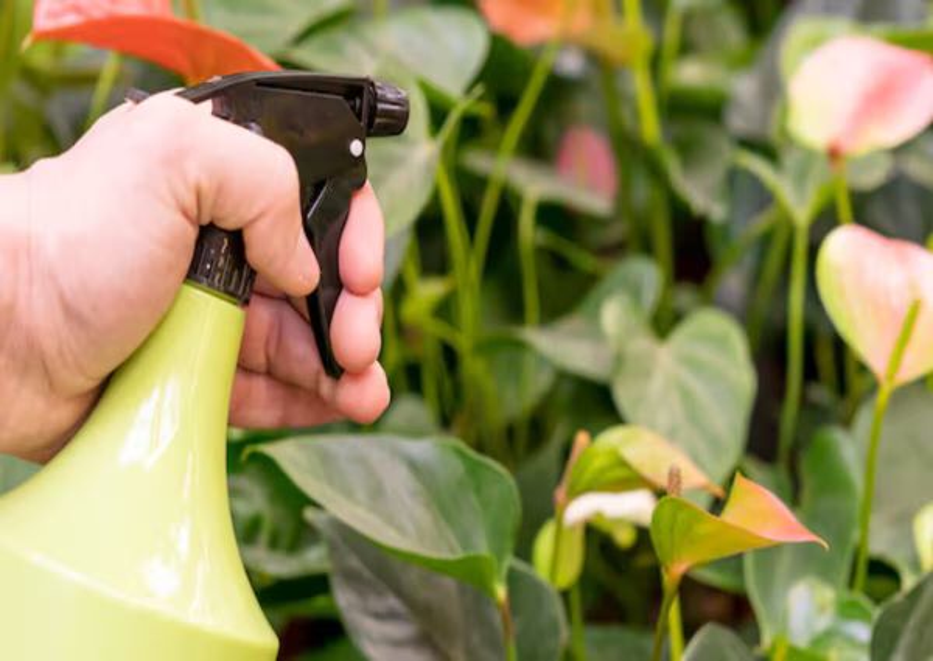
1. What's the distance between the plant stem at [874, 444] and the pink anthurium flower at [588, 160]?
It comes to 43.9 cm.
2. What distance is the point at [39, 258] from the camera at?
It's 63.2 cm away.
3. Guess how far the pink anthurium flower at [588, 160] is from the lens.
It's 120.4 cm away.
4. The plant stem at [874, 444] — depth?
The plant stem at [874, 444] sits about 80.5 cm away.
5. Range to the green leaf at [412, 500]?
Somewhere near 80.6 cm.
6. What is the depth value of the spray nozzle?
66.7 cm or so.
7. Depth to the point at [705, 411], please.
95.4 cm.
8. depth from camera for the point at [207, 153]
About 62.9 cm from the camera.
